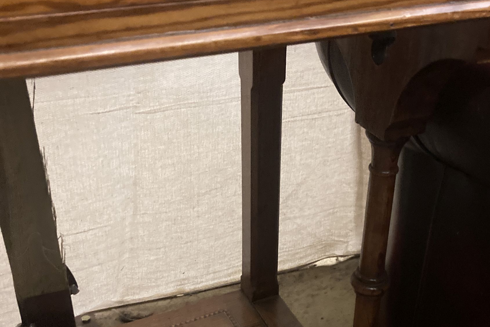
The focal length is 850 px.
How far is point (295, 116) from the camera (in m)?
1.44
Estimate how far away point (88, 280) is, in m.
1.40
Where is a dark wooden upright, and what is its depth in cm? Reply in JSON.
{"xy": [262, 167], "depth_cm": 121.2}
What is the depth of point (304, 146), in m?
1.48
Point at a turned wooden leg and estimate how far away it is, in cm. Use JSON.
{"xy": [369, 284], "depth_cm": 99.7}
